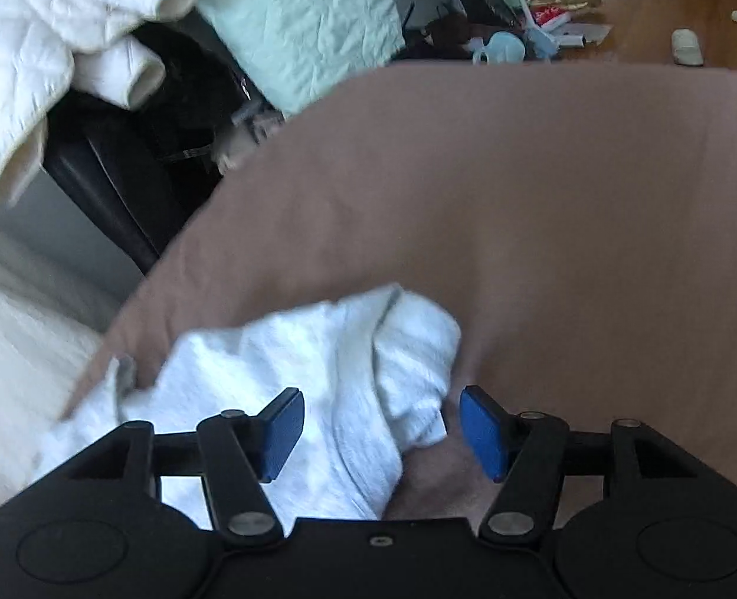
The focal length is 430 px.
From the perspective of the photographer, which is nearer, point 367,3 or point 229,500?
point 229,500

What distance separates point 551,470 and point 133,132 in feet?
2.49

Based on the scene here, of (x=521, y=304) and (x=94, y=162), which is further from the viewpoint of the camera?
(x=94, y=162)

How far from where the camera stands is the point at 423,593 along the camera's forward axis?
0.148ft

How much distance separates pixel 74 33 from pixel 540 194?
0.61m

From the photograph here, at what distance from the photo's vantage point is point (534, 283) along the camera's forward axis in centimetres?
20.1

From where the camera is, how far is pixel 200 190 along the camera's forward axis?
2.595 ft

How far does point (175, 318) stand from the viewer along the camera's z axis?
0.36m

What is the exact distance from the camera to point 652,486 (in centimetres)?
5.9

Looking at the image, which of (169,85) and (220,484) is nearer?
(220,484)

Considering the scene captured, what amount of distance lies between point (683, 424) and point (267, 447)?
0.478 ft

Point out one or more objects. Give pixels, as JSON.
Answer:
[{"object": "crumpled garment", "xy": [328, 360]}]

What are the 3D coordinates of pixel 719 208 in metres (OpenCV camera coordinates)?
(0.169, -0.045, 0.159)

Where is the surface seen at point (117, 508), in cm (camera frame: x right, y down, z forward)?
(-4.0, 3.3, 5.5)

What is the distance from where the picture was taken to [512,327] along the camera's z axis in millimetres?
195

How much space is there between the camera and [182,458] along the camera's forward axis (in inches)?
3.56

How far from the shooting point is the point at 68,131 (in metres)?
0.53

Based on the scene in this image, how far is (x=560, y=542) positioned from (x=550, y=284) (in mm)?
162
